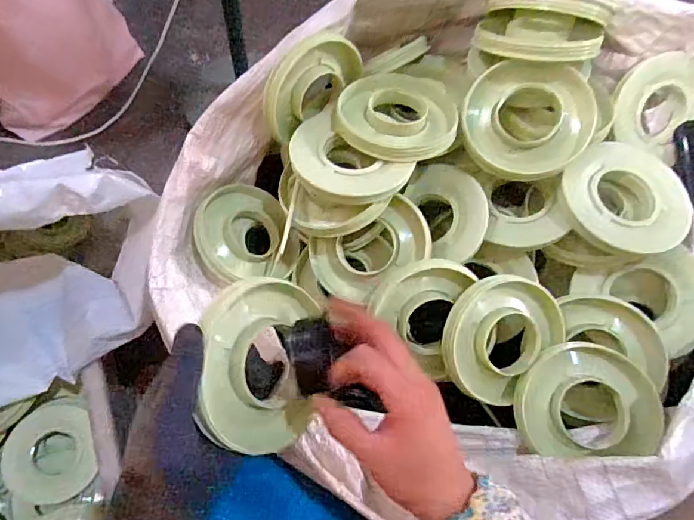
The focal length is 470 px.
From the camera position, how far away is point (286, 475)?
16.71 inches

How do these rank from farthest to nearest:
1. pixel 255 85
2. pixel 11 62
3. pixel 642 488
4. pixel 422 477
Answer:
pixel 11 62, pixel 255 85, pixel 642 488, pixel 422 477

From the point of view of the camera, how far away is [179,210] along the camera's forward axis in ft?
1.647

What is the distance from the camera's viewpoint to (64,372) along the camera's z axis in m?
0.619

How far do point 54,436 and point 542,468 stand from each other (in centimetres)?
66.3

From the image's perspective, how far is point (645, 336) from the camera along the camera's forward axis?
0.506 metres

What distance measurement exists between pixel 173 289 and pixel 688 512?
562 mm

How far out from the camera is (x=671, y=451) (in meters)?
0.412

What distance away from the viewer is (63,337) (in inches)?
24.51

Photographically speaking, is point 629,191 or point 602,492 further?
point 629,191

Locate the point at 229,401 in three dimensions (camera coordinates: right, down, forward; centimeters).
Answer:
(-8.9, 10.7, 34.6)

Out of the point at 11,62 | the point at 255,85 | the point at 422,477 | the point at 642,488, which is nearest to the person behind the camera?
the point at 422,477

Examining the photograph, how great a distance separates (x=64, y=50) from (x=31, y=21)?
0.086 m

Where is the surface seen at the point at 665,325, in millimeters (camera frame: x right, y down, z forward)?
(337, 70, 533)

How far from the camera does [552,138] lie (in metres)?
0.515

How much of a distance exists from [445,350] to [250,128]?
32.0 centimetres

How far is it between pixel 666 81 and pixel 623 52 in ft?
0.203

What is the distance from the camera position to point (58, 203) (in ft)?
1.659

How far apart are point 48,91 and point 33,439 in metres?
0.775

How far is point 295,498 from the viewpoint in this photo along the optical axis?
0.424 meters

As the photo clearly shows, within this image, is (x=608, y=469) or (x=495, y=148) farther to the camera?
(x=495, y=148)

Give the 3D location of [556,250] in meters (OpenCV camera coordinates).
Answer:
(0.235, -0.011, 0.555)

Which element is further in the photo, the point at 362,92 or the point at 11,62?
the point at 11,62
